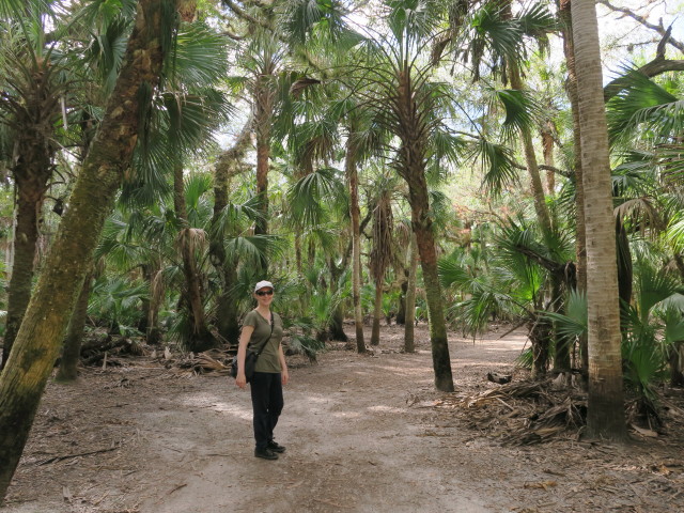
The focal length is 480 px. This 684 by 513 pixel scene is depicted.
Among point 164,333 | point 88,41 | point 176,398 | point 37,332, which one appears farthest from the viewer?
point 164,333

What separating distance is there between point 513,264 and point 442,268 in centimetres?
115

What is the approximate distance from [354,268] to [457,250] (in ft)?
51.2

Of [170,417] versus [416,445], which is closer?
[416,445]

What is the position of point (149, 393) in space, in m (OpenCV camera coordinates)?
(-3.21, 2.29, 7.96)

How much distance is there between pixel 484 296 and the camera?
7.55 meters

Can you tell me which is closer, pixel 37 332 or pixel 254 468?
pixel 37 332

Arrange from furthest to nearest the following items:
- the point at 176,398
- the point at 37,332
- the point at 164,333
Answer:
the point at 164,333 → the point at 176,398 → the point at 37,332

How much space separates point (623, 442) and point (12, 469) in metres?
5.28

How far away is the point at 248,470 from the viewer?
434cm

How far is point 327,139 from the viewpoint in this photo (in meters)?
9.13

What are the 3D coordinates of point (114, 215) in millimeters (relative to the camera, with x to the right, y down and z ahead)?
(-5074, -919, 10688)

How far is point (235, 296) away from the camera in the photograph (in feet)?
35.9

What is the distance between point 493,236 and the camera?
8438 millimetres

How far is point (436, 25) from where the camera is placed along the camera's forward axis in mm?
7531

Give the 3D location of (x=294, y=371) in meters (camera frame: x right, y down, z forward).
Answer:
(-1.02, 2.48, 10.30)

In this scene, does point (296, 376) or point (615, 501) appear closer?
point (615, 501)

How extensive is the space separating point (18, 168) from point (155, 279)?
4.26 metres

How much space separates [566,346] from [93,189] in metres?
6.54

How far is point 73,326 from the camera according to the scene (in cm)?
825

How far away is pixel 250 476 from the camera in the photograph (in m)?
4.21

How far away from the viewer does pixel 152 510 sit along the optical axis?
11.7 feet

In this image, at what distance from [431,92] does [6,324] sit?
6832 millimetres
